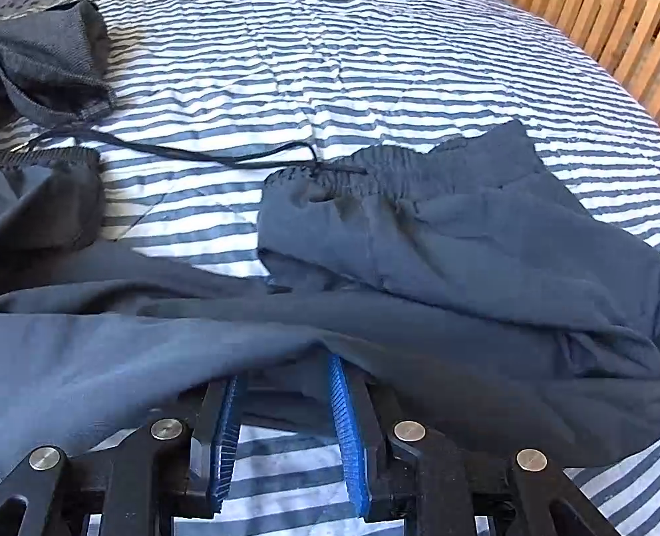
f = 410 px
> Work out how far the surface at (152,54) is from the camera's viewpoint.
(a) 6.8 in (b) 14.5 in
b
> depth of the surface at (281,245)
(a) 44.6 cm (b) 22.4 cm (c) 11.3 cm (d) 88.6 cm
b
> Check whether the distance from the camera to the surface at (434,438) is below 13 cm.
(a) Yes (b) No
a
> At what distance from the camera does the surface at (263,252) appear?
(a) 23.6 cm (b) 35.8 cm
a
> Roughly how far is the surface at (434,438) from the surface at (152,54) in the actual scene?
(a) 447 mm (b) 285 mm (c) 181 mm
a
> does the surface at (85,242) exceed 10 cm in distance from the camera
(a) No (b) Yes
b
